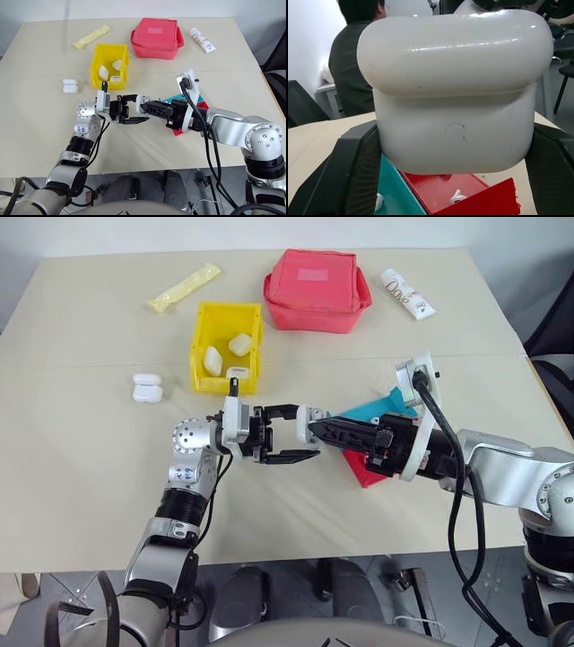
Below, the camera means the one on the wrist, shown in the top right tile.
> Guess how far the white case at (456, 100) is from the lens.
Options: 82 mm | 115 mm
82 mm
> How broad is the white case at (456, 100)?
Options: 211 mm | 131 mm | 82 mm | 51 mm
51 mm
